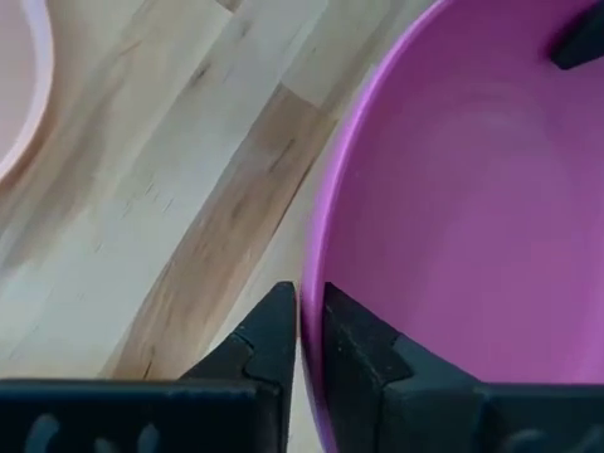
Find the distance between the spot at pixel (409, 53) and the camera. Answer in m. 0.11
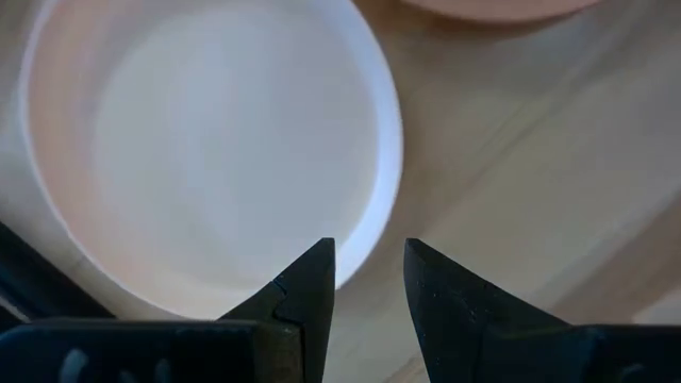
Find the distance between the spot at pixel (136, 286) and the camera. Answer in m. 0.19
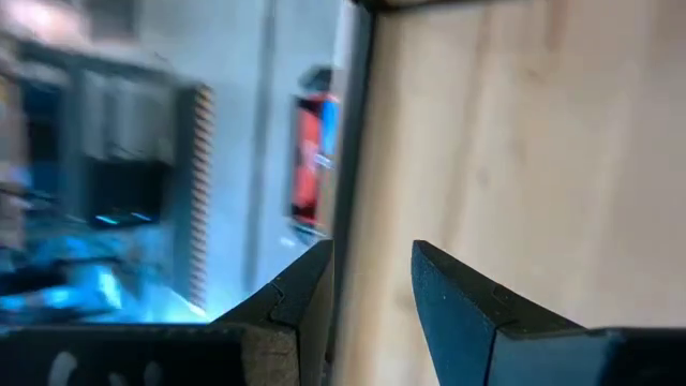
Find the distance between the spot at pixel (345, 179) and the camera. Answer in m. 0.32
